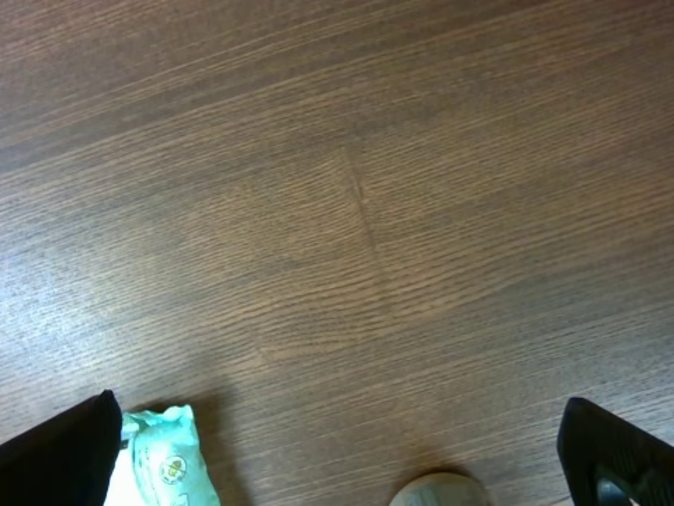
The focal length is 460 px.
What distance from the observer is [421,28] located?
245 mm

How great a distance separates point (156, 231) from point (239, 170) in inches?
2.20

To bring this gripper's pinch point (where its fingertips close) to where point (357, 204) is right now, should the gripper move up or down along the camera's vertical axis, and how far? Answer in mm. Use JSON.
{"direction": "up", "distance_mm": 61}

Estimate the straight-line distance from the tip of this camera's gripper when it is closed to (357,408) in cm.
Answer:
16.0

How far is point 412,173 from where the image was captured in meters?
0.246

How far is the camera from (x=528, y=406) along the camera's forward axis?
245 millimetres

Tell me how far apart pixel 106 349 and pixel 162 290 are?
1.77 inches

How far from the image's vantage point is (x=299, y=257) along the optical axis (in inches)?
9.72

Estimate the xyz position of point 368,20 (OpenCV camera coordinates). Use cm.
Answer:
(1.7, -12.6, 24.6)

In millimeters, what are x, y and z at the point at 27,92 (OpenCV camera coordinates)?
(-170, -89, 249)

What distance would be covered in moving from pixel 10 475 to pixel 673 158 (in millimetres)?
302

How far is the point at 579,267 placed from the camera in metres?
0.244

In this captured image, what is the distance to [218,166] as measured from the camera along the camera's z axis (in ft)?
0.812

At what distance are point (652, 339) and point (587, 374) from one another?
4.0cm

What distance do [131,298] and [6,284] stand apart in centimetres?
7.0

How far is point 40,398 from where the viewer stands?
250mm

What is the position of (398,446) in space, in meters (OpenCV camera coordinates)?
(0.033, 0.105, 0.246)

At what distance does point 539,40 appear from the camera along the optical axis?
0.244m

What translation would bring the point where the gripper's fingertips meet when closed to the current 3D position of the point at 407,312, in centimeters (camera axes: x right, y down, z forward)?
(3.8, -0.2, 15.1)

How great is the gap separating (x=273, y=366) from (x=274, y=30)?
0.182m

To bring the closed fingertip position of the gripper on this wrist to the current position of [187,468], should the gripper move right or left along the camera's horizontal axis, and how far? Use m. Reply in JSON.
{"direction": "left", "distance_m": 0.073}

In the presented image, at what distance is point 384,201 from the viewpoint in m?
0.246
